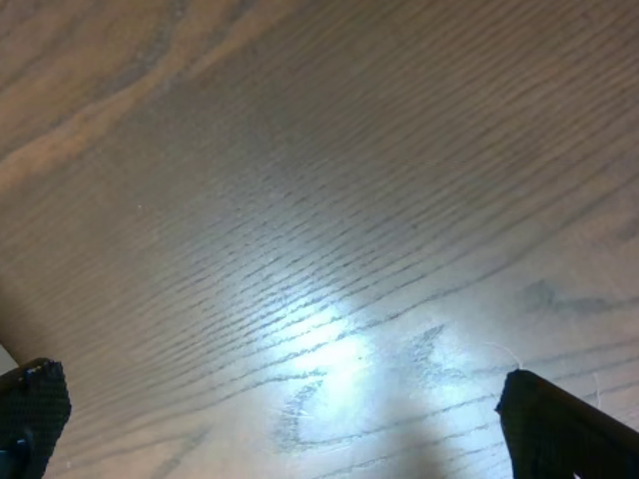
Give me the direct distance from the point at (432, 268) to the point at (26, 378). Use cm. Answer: 21 cm
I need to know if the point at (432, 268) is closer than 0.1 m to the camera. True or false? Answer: False
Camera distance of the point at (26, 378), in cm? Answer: 8 cm
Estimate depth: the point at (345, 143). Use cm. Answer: 23 cm
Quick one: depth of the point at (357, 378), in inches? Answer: 11 in
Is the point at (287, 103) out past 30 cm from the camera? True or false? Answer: False
